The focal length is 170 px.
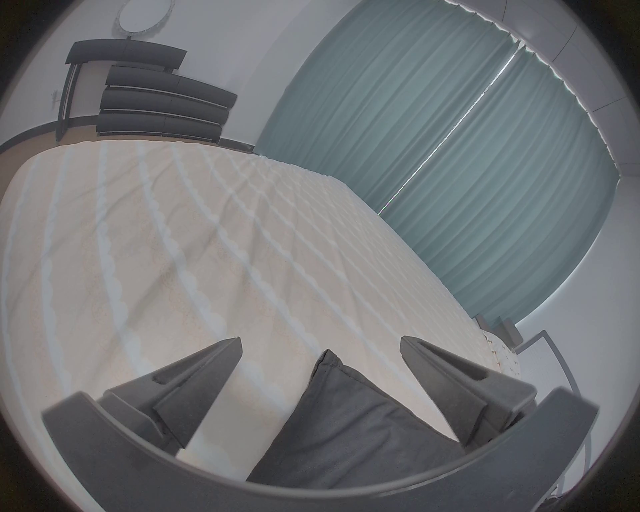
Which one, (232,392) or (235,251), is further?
(235,251)

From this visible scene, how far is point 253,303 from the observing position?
0.19 meters

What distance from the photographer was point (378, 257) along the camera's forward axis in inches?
21.37

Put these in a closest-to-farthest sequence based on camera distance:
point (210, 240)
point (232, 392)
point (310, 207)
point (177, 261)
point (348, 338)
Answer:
point (232, 392)
point (177, 261)
point (210, 240)
point (348, 338)
point (310, 207)

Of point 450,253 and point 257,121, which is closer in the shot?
point 450,253

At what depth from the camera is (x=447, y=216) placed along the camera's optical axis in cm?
114.8

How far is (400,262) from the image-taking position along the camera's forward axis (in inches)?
25.94

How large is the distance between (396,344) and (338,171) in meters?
1.53

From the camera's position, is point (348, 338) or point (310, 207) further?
point (310, 207)

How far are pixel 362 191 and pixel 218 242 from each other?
1.43 m

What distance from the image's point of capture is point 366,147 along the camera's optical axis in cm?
130.9

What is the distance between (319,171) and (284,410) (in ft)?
5.75

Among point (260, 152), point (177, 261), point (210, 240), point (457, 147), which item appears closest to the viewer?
point (177, 261)

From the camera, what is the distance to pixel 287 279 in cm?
24.8

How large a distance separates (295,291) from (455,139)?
1.59 metres

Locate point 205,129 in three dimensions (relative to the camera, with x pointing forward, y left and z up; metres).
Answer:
(1.223, 1.076, 1.201)

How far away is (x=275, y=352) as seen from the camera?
166 millimetres

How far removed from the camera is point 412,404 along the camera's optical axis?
0.667 feet

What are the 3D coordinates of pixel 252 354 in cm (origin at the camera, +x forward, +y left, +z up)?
(15.0, 6.6, -9.7)

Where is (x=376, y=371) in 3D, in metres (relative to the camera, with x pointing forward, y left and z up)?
(0.220, -0.085, -0.169)

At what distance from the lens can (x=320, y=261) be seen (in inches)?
13.01

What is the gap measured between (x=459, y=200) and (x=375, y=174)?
713mm

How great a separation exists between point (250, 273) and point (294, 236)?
5.57 inches
